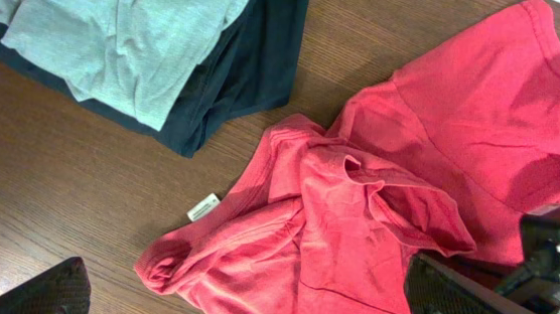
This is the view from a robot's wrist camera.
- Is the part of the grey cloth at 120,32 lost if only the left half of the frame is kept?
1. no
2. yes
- 1. no
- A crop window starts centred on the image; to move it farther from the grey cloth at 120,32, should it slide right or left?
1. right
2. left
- 1. right
